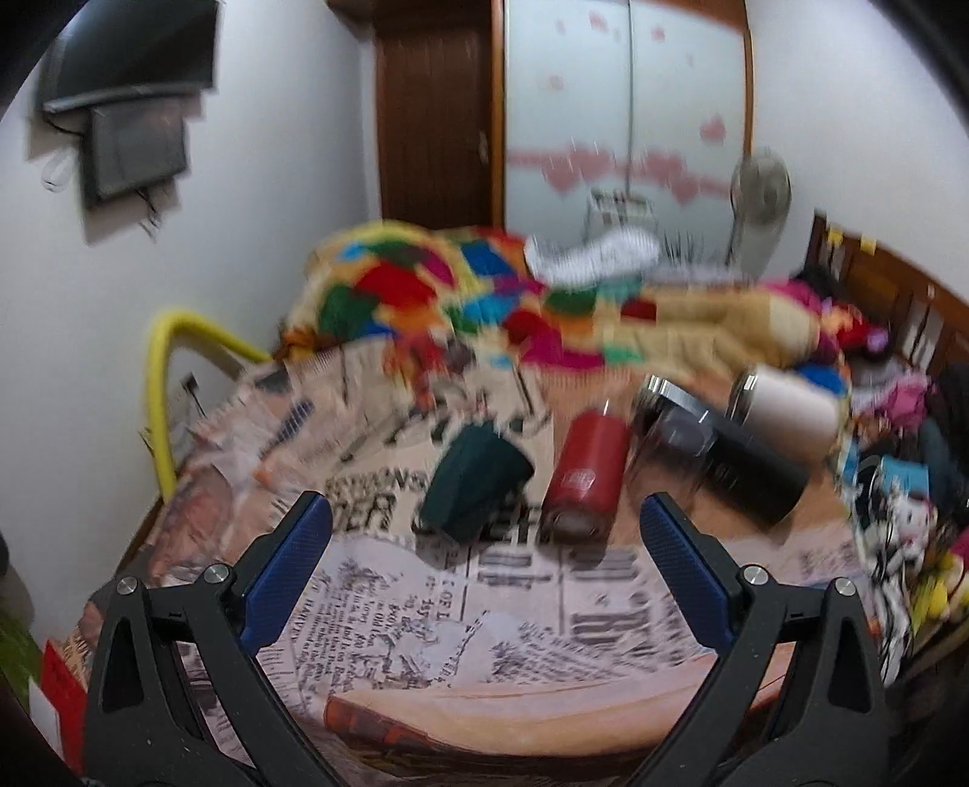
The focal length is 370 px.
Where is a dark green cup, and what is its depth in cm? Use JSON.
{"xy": [476, 482], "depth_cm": 27.6}
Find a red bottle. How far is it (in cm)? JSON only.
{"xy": [585, 479], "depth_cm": 26.6}
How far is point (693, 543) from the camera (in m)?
0.079
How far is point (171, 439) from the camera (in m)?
0.880
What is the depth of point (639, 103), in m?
1.473
